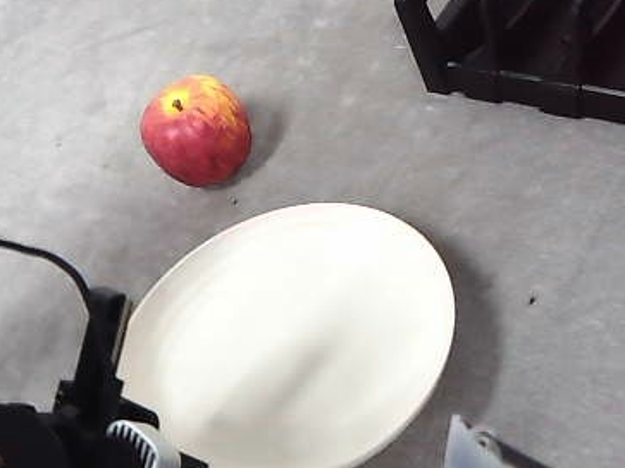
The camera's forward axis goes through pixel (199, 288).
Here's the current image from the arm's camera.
[request] I need the 3D location of the apple in the camera's coordinate frame (x right, y up, z backward). What is it in centimeters?
[reply] -0.3, 10.5, -51.7
